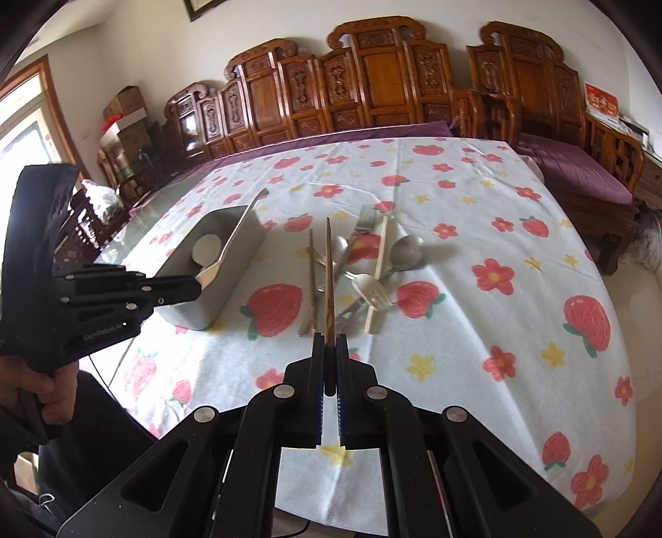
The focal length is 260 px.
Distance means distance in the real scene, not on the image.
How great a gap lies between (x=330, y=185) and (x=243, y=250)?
0.235 meters

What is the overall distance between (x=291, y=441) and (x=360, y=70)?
146.5cm

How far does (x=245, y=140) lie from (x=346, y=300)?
5.135 feet

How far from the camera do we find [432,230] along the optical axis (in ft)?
1.075

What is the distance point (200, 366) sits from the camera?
26.1cm

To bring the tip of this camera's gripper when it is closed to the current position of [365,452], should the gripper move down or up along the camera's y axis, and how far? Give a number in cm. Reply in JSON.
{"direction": "down", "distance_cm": 10.2}

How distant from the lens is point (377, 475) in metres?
0.153

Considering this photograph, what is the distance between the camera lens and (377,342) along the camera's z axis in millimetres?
237

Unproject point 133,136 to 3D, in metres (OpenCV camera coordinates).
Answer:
(-1.593, -1.154, 1.355)

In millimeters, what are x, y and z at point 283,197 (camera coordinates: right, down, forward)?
(-96, -170, 504)

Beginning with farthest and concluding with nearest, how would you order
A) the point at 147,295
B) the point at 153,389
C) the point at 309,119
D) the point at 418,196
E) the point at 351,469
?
the point at 309,119 > the point at 418,196 > the point at 153,389 > the point at 351,469 > the point at 147,295

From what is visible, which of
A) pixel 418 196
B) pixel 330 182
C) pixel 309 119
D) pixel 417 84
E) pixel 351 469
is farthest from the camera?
pixel 309 119

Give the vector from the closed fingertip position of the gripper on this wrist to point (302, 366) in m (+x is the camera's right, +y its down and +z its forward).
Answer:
(-0.012, -0.002, -0.031)

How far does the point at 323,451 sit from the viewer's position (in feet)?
0.577

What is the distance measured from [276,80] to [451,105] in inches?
38.60

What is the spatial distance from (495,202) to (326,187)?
32.1 centimetres

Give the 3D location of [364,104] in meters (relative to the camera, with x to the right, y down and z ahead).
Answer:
(0.183, -0.908, 1.097)

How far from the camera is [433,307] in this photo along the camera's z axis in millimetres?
248

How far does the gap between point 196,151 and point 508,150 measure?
1929 mm

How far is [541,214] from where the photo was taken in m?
0.299

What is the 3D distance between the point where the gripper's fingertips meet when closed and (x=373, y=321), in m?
0.133

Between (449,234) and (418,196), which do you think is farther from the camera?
(418,196)

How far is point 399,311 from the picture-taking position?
0.256 meters

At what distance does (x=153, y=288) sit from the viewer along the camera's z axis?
14.9cm

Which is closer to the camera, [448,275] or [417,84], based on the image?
[448,275]

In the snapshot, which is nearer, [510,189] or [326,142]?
[510,189]

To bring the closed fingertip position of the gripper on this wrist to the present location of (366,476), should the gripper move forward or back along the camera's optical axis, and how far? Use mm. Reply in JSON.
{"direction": "forward", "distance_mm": 25}
